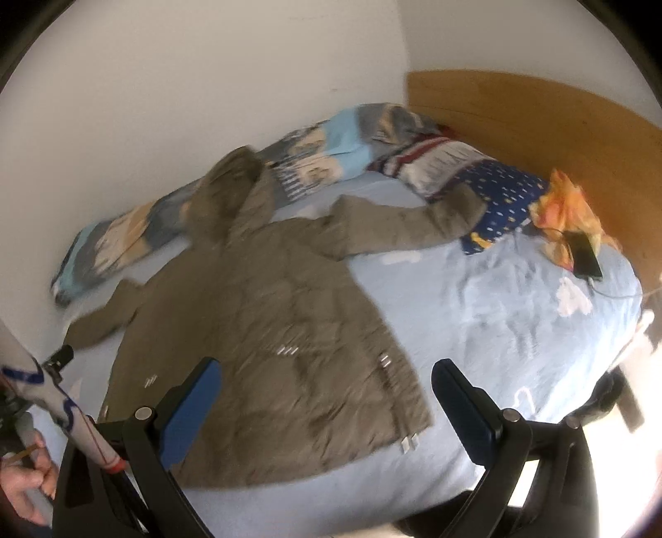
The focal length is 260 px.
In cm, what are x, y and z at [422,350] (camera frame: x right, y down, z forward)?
(14.3, 9.9, 34.3)

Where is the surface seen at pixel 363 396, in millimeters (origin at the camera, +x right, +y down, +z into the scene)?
(46, 134, 276)

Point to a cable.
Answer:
(610, 296)

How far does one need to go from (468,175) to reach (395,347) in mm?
558

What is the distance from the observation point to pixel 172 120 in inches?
34.65

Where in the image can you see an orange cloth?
(567, 207)

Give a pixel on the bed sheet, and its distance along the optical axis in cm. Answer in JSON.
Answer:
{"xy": [496, 314], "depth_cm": 35.4}

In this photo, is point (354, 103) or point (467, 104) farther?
point (354, 103)

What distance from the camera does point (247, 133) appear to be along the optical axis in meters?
1.054

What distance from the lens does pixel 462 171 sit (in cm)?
60.5

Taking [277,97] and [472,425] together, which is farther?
[277,97]

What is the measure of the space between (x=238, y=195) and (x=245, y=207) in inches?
4.02

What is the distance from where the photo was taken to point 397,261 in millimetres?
500

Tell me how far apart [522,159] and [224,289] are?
0.996 meters

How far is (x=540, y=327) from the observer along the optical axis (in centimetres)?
30.8

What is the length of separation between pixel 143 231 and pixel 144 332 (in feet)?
1.698

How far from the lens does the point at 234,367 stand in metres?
0.340

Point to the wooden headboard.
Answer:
(538, 120)

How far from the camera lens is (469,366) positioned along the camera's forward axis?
30.4 cm

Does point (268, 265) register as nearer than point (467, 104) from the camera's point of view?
Yes

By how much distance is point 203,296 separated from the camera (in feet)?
1.579
